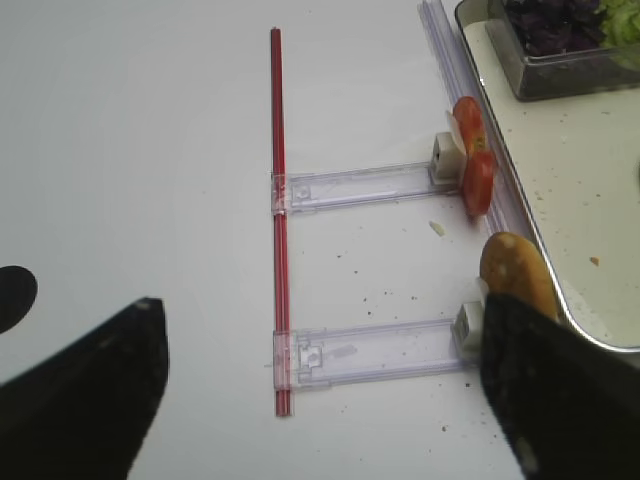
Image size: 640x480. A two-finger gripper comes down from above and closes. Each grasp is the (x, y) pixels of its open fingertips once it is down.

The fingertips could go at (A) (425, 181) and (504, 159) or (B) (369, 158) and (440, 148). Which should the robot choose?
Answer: A

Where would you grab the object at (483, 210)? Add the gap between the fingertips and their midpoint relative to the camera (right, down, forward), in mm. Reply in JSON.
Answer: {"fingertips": [[425, 172], [499, 161]], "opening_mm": 56, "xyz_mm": [107, -38, 372]}

